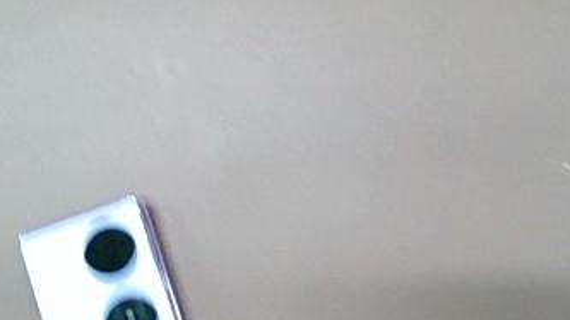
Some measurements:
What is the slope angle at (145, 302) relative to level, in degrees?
7°

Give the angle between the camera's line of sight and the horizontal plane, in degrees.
80°

